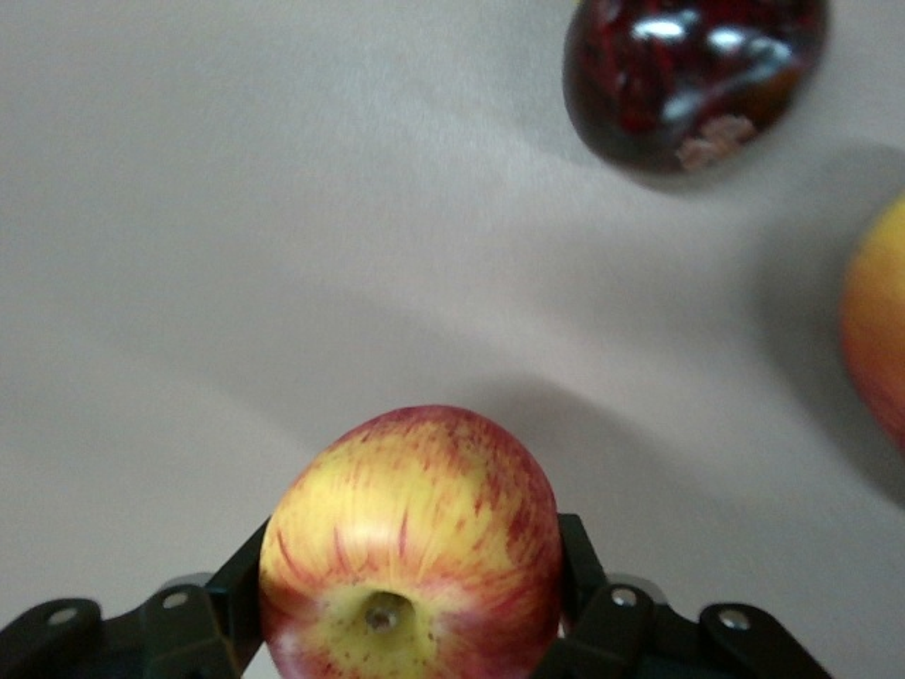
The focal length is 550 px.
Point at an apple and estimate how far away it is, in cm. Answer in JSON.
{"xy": [413, 548], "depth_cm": 11.3}
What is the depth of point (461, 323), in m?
0.20
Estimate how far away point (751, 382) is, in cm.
17.9
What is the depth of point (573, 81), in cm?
14.3
